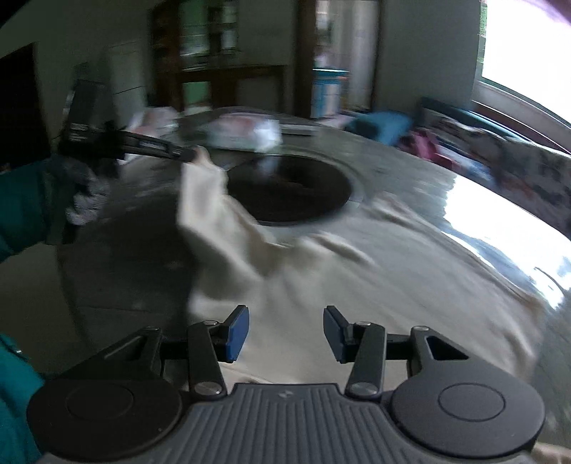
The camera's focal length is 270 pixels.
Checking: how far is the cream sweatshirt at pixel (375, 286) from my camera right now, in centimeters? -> Around 24 centimetres
